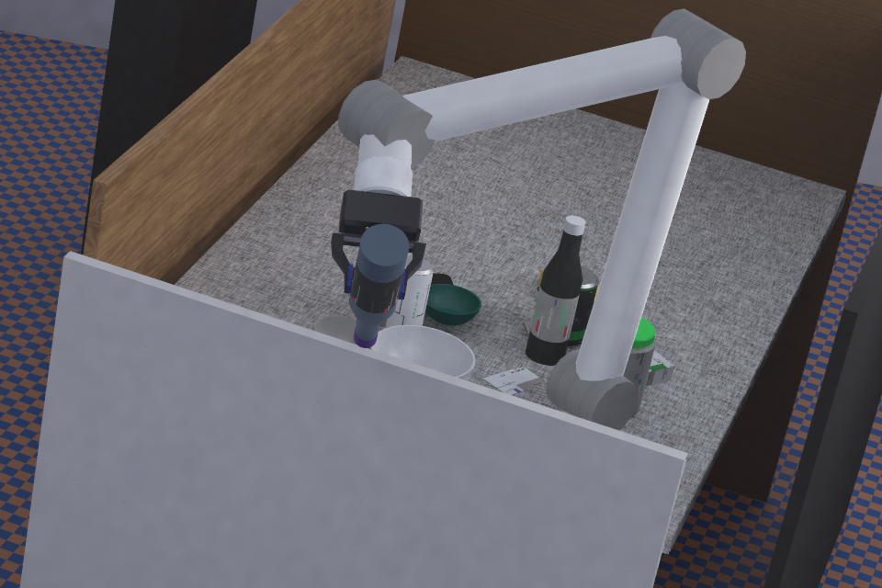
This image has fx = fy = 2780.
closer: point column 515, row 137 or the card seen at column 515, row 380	the card seen at column 515, row 380
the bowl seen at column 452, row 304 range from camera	4.25 metres
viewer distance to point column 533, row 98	3.60 metres
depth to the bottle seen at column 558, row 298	4.10 metres
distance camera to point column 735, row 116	4.92 metres
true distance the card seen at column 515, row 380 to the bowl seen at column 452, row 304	0.21 metres
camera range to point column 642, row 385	4.04 metres
